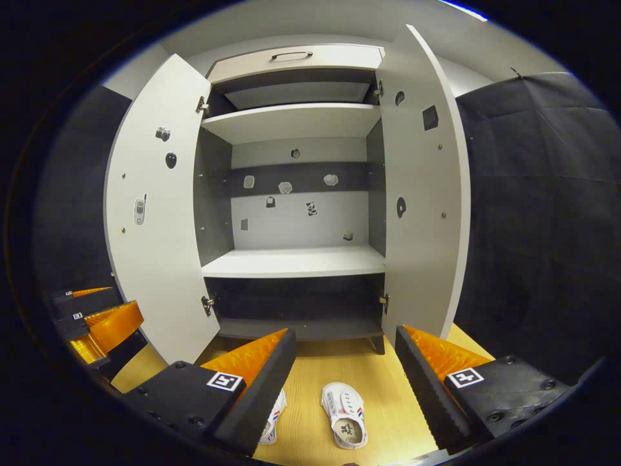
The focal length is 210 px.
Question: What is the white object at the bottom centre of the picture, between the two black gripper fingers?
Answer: A white shoe

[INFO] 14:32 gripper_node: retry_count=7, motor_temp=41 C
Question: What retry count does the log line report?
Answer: 7

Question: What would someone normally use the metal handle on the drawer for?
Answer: Pulling the drawer open

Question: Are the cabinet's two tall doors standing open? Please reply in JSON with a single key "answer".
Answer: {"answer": "yes"}

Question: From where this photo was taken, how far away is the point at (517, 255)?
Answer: 535 millimeters.

